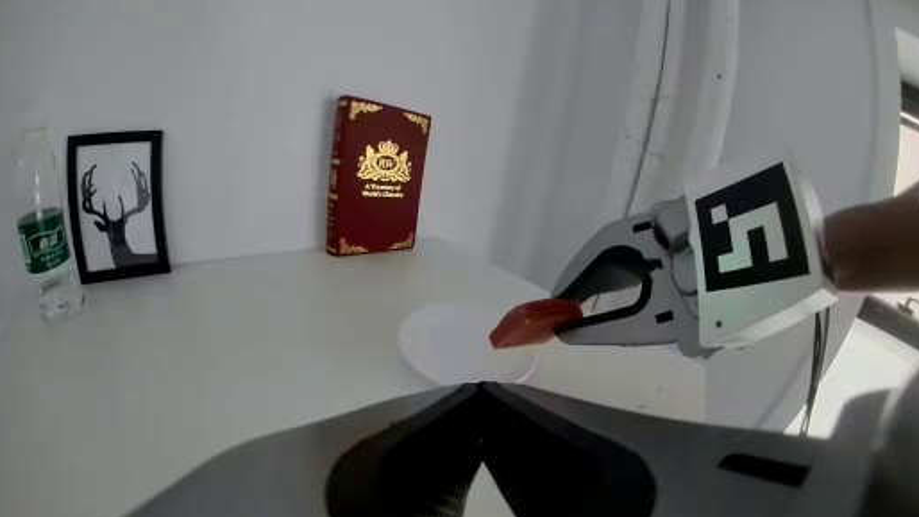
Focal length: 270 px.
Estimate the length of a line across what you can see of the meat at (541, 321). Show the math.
Physical size: about 7.6 cm
Endpoints: (490, 334), (582, 311)
Apparent size = sqrt((582 - 490)^2 + (334 - 311)^2) = 95 px
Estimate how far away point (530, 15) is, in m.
0.630
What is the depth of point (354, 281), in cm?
38.3
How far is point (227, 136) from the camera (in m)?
0.306
